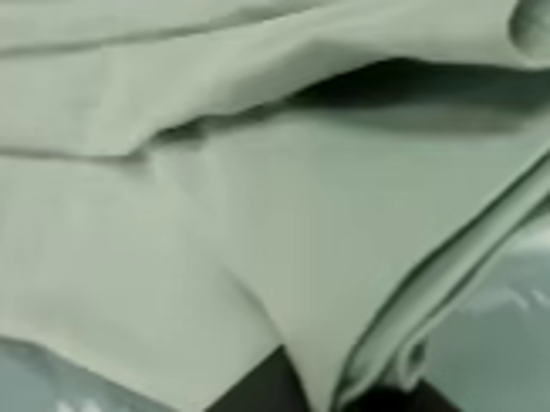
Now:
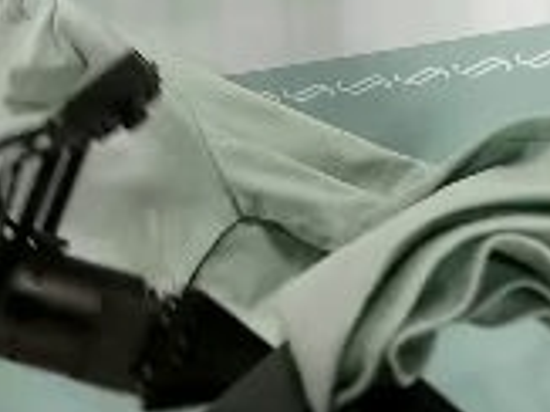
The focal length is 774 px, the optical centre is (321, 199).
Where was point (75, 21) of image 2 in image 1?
out of view
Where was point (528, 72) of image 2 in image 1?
out of view
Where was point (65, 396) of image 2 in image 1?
out of view
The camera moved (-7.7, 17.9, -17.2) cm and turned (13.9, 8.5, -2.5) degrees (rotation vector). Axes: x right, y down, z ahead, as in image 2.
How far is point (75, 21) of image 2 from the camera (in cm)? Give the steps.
Same point in image 1: out of view, so can't triangulate
Estimated depth ≈ 50.6 cm
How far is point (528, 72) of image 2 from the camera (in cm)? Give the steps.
Same point in image 1: out of view, so can't triangulate
Estimated depth ≈ 43.1 cm
